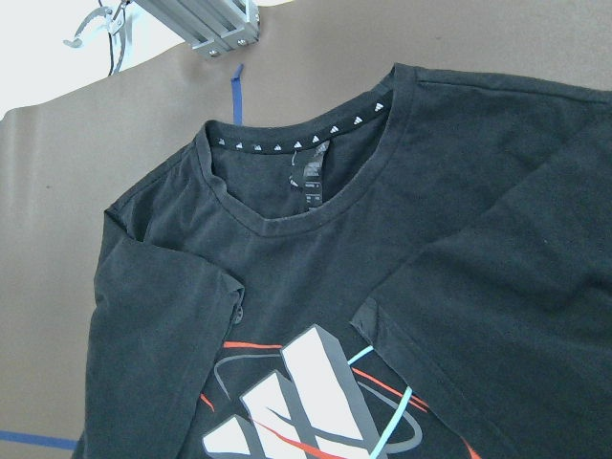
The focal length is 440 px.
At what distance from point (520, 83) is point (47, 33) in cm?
80.3

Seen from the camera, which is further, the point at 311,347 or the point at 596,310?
the point at 311,347

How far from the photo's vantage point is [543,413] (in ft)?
0.834

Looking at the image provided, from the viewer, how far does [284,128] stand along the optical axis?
383 mm

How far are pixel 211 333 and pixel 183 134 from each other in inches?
7.84

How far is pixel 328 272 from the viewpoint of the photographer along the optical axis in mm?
344

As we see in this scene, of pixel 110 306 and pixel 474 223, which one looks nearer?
pixel 474 223

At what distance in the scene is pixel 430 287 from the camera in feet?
0.988

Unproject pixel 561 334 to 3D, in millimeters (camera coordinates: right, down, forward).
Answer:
(151, 63, 262)

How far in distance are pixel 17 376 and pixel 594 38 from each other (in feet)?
2.074

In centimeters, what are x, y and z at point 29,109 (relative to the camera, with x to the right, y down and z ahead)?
(-35.9, -15.3, 56.9)

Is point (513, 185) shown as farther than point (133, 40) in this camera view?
No

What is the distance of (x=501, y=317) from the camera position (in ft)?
0.899

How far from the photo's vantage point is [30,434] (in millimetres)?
475

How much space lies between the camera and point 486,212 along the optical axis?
29.9cm

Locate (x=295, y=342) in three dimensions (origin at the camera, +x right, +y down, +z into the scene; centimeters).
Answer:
(-0.9, 9.0, 34.8)

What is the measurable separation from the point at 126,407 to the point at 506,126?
1.269ft

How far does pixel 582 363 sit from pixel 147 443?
0.337m

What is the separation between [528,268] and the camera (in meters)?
0.274

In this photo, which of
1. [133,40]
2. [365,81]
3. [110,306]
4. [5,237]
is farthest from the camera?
[133,40]

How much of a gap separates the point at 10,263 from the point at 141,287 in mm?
243

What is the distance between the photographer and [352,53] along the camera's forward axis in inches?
14.58

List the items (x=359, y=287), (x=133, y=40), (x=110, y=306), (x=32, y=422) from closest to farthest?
(x=359, y=287)
(x=110, y=306)
(x=32, y=422)
(x=133, y=40)
